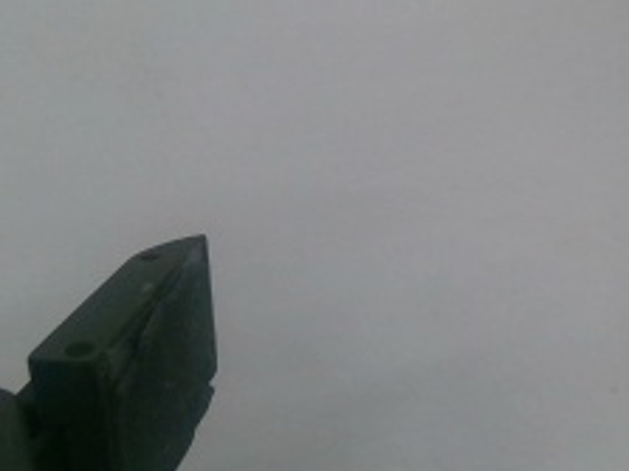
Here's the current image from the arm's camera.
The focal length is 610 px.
- pixel (60, 190) depth: 18 centimeters
- distance camera to pixel (511, 289): 17 centimeters
- depth to pixel (551, 407): 15 centimeters
- pixel (252, 162) depth beyond pixel (537, 322): 3 centimeters
- pixel (46, 218) z-depth: 17 centimeters
